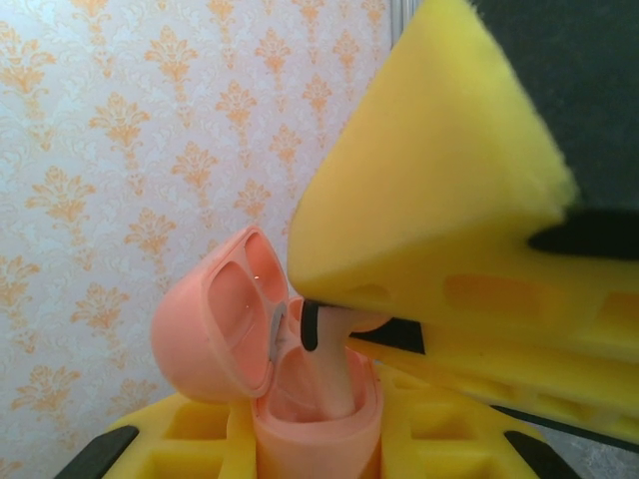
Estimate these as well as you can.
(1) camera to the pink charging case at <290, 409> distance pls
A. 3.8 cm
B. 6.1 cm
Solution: B
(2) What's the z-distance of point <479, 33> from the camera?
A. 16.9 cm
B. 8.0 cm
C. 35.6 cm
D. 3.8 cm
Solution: D
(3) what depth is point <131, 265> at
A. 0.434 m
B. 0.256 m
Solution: A
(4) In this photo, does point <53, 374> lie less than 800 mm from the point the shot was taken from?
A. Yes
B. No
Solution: A
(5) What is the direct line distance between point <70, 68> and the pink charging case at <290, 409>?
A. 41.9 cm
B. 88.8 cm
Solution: A
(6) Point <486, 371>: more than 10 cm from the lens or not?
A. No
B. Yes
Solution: A
